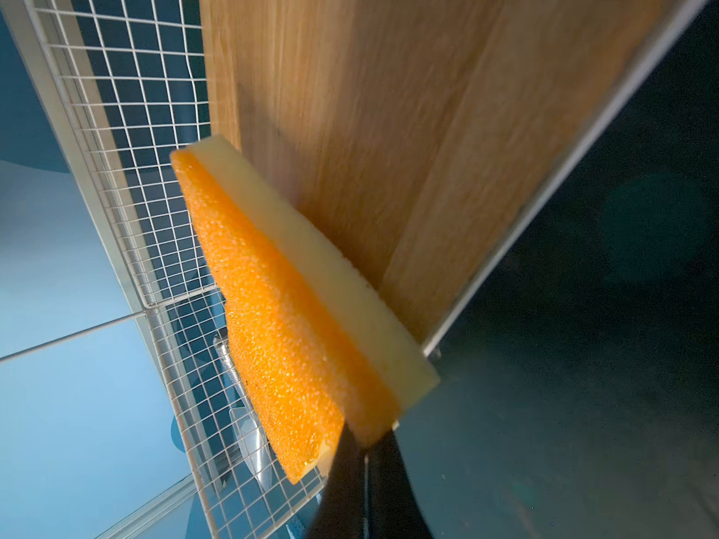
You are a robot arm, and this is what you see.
the surface at (x=499, y=367) camera distance = 9 cm
dist the surface at (x=93, y=199) to the surface at (x=340, y=429) = 26 cm
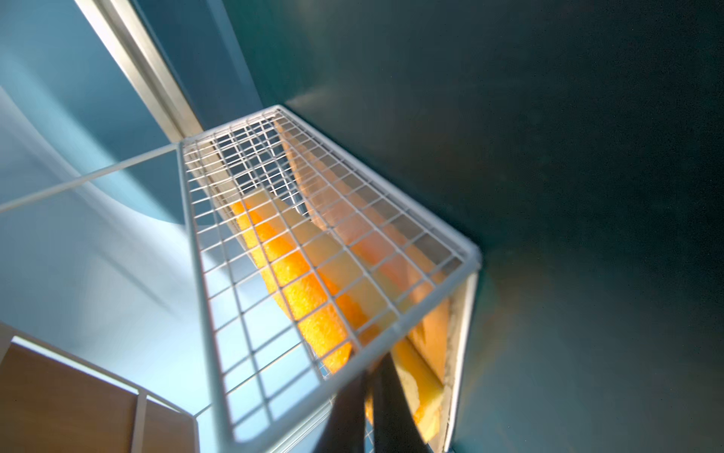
the surface at (x=517, y=234) camera distance = 7 cm
dist the surface at (x=517, y=234) to the surface at (x=634, y=100) = 4 cm
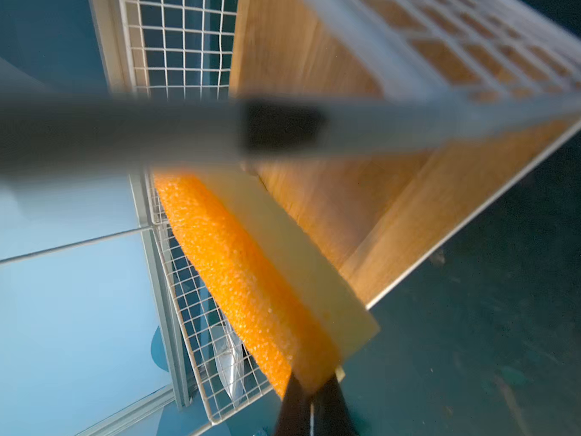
the surface at (x=447, y=371) camera distance = 13 cm
dist the surface at (x=318, y=336) to the surface at (x=152, y=413) = 94 cm
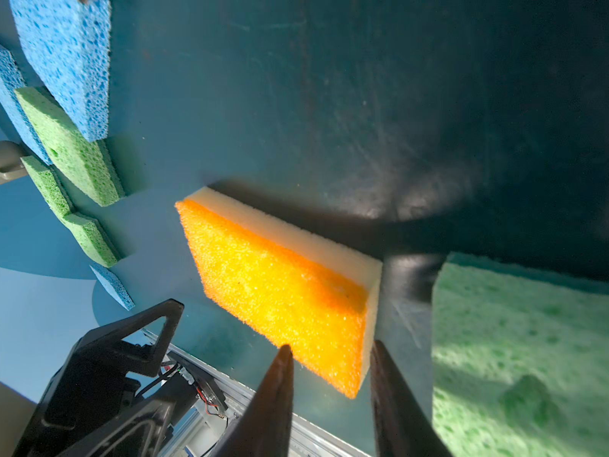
the surface at (x=400, y=46) camera distance = 6 cm
dist the surface at (x=449, y=431) to the surface at (x=578, y=411) = 5 cm
